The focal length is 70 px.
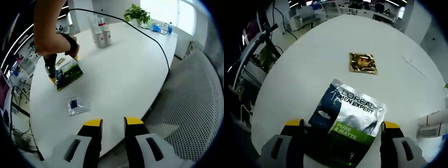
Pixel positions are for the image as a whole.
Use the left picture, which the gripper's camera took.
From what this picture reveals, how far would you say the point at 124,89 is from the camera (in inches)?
7.70

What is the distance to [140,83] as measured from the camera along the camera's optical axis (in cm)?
20.4

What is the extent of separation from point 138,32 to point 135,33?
4.9cm

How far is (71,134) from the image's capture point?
0.130 m

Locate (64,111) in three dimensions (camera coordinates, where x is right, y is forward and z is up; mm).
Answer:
(-139, 167, -77)

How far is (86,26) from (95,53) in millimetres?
2719

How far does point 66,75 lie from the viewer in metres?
0.247

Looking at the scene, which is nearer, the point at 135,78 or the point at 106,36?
the point at 135,78

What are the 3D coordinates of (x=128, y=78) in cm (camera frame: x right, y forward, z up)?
(4.4, 21.8, 1.7)

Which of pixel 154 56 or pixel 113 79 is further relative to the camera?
pixel 154 56

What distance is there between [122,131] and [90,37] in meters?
0.663

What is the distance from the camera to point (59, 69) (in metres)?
0.285

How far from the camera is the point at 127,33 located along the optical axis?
0.507 meters

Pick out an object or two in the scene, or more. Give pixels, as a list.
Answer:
- small clear packet [78,105]

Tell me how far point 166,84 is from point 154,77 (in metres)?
0.049

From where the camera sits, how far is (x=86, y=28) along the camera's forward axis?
2063 mm

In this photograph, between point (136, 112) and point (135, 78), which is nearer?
point (136, 112)

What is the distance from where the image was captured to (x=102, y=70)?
0.246 m
